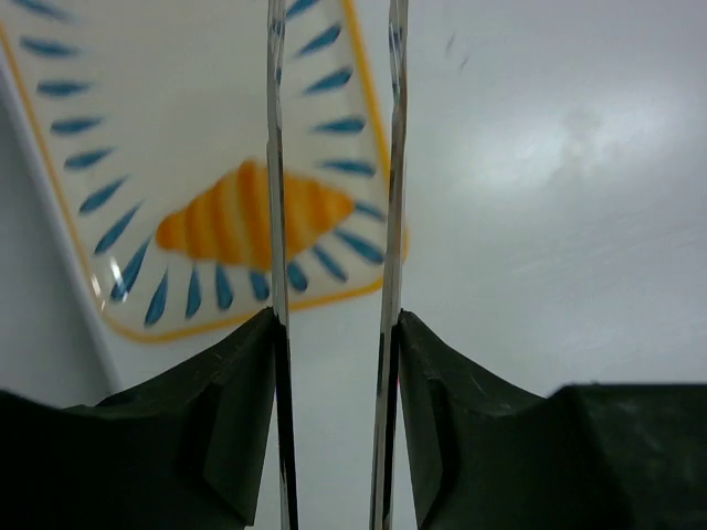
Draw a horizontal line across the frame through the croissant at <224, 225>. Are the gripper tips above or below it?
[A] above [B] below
[B] below

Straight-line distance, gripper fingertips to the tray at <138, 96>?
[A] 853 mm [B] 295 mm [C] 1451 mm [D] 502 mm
[B] 295 mm

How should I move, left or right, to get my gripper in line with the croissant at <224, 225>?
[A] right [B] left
[B] left

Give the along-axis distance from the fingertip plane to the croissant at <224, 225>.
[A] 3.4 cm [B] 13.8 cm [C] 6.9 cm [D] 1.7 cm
[B] 13.8 cm

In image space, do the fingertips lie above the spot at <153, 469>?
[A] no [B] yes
[B] yes

